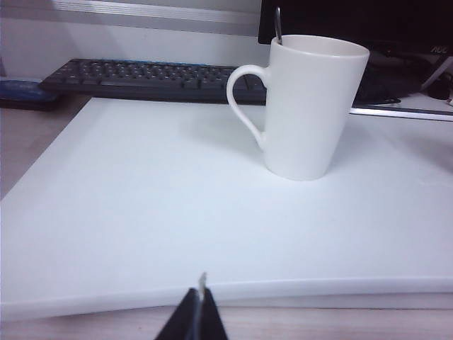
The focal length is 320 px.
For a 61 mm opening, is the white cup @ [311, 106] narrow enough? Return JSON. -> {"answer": false}
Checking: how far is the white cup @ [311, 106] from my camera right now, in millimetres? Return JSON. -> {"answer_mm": 276}
